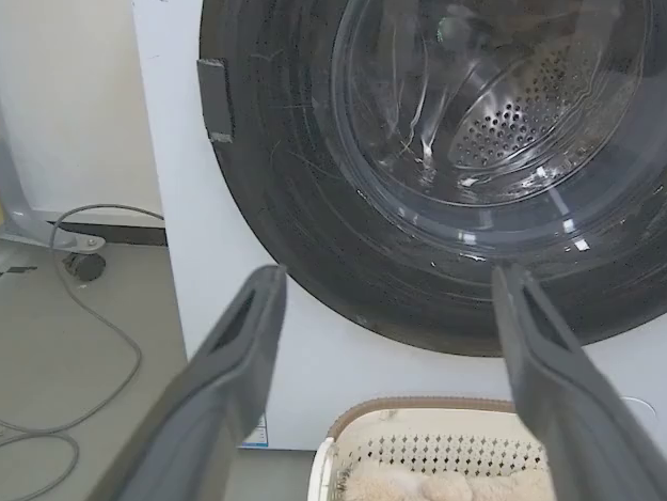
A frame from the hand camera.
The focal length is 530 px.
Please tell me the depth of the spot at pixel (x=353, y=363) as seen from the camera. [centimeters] 59.0cm or so.
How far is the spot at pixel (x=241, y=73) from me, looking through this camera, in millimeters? That's 409mm.
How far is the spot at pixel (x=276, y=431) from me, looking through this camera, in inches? Somewhere near 26.0in.
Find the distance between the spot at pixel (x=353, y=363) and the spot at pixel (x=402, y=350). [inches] Close to 2.3in.
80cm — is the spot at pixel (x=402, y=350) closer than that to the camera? Yes
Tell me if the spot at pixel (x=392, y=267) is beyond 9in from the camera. Yes
